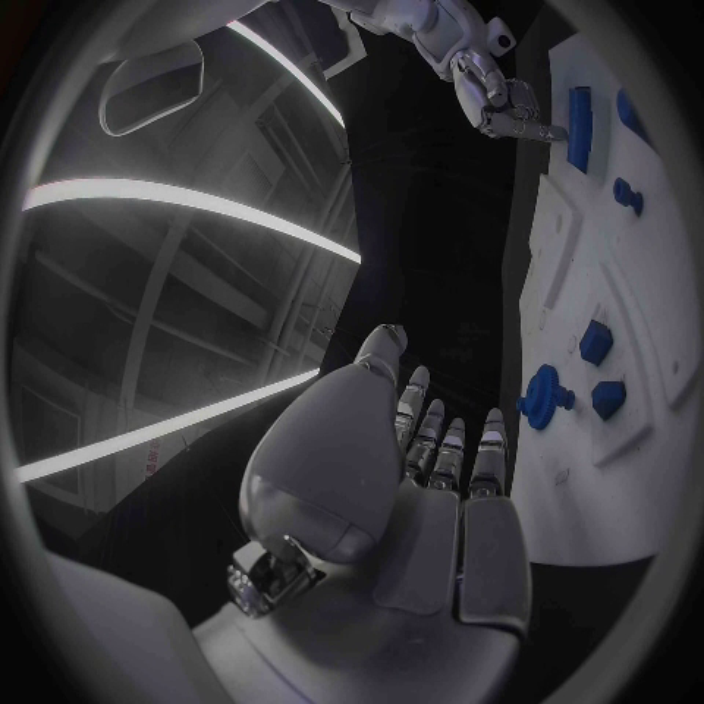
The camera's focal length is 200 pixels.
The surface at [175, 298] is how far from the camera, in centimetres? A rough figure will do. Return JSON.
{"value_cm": 153}
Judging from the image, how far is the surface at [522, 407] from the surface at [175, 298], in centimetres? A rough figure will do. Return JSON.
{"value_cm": 247}
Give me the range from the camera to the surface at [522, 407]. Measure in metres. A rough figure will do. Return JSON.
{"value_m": 0.17}
